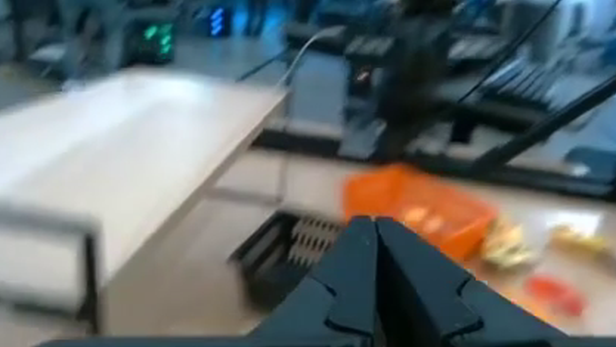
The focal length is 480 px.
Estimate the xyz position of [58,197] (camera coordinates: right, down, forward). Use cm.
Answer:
(-14.6, 1.4, 28.6)

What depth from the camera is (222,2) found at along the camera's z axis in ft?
12.558

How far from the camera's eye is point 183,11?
3832 millimetres

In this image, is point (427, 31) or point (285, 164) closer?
point (427, 31)

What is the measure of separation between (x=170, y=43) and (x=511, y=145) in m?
3.462

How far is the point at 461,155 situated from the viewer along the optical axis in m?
0.820

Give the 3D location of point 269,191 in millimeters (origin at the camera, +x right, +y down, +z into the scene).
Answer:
(-51, 23, 655)

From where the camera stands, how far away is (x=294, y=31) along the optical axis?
126.3cm

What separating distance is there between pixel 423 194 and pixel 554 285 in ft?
0.582

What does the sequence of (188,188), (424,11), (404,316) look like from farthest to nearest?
1. (424,11)
2. (188,188)
3. (404,316)

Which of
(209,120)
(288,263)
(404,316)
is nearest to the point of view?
(404,316)

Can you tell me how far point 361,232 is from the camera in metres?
0.096

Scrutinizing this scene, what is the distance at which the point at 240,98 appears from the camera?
1.715 feet

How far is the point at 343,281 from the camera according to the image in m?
0.075

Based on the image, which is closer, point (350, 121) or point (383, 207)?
point (383, 207)

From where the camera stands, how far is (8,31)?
11.571ft

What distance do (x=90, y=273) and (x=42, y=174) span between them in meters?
0.146

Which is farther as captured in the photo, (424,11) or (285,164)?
(285,164)

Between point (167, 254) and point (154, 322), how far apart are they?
10.0 centimetres

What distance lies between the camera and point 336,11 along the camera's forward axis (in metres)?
1.219

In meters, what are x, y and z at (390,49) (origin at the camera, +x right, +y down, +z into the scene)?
(0.096, -0.145, 0.547)

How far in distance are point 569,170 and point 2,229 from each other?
2.691ft

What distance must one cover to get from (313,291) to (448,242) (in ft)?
1.455
